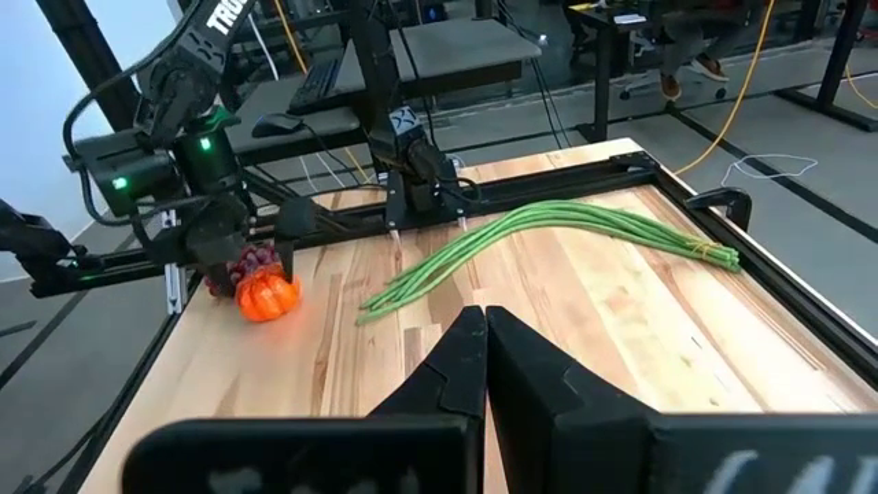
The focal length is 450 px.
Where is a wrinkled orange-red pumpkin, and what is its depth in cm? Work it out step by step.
Position in the image: (266, 295)
Edge pixels: (257, 271), (279, 315)
Apparent size = sqrt((279 - 257)**2 + (315 - 271)**2) = 49 px
Actual size ~ 6.3 cm
Depth = focal length * actual size / apparent size = 450 * 6.3 / 49 = 57.9 cm
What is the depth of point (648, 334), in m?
0.460
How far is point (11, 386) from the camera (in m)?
1.790
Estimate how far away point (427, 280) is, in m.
0.589
